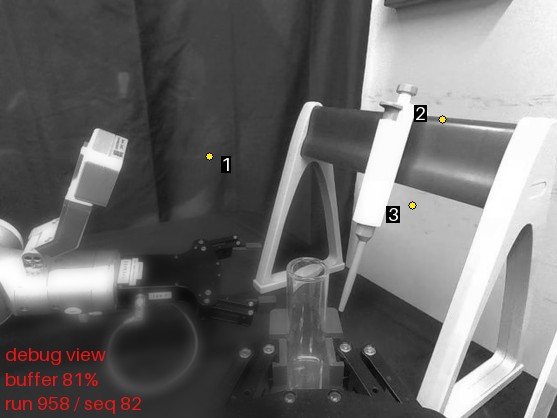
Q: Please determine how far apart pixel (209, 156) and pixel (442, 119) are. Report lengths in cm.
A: 56.1
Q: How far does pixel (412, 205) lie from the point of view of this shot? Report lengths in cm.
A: 82.4
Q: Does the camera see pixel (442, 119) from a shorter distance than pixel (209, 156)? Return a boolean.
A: True
